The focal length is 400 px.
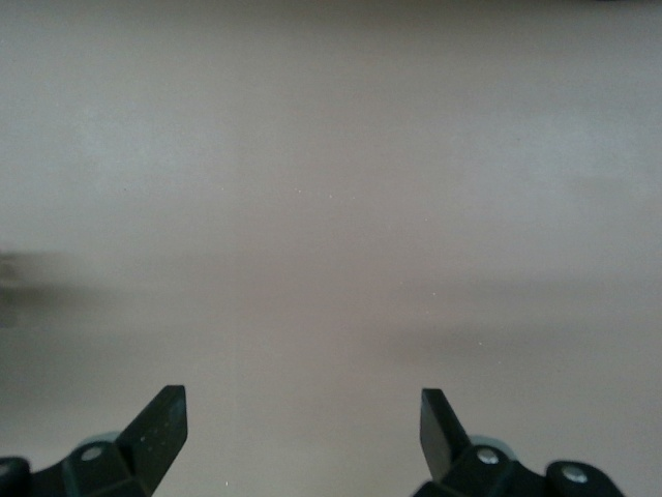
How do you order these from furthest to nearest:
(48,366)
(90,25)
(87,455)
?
1. (48,366)
2. (90,25)
3. (87,455)

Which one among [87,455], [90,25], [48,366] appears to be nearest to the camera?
[87,455]

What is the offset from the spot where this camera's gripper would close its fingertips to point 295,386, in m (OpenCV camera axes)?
(-0.044, 0.136, 0.410)

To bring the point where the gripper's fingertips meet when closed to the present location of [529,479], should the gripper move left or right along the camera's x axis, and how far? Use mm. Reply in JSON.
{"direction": "right", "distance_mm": 61}

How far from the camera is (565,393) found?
0.584 meters

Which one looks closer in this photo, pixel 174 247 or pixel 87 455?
pixel 87 455

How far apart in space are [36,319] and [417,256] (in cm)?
53.8

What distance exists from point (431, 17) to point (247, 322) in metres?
0.477

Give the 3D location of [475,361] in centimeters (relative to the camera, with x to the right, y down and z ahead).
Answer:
(20.4, 16.1, 57.5)

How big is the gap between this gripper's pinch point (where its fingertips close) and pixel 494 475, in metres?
0.084

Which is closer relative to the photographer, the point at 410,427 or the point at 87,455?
the point at 87,455

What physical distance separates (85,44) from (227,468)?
0.616 meters

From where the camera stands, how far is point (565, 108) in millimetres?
535

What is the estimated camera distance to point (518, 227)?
55.4 cm

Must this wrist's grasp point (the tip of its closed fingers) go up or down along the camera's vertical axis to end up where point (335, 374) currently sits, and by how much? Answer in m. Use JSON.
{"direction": "down", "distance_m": 0.118}

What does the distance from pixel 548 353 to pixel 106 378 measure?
2.092 feet

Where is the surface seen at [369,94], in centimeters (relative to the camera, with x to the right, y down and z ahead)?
(4.8, -20.5, 52.8)

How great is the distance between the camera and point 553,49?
526mm

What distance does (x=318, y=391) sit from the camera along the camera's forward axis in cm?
57.6

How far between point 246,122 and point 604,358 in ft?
1.998

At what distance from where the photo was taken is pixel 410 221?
549 millimetres

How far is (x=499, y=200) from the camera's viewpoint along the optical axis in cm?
54.9

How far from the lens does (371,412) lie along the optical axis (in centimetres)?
58.1

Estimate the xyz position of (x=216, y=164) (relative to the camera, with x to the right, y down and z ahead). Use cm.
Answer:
(-15.6, -11.5, 53.5)

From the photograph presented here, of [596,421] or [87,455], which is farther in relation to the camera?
[596,421]

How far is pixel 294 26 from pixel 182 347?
460 mm

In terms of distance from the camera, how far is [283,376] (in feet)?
1.876
